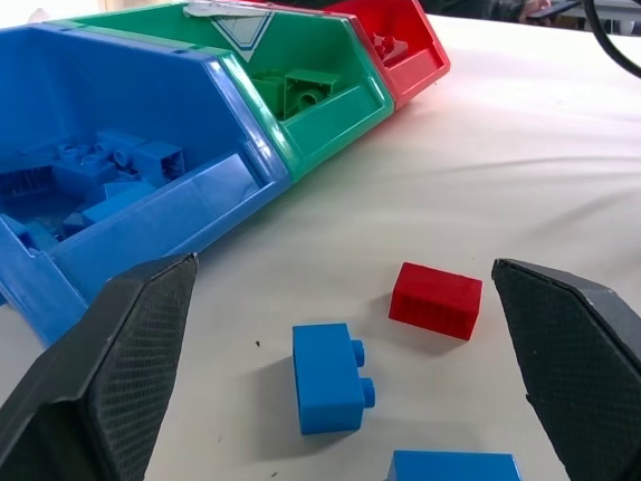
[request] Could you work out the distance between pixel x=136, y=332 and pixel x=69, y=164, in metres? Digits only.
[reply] 0.207
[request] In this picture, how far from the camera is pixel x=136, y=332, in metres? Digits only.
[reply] 0.069
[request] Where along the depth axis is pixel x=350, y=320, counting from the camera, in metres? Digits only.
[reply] 0.172
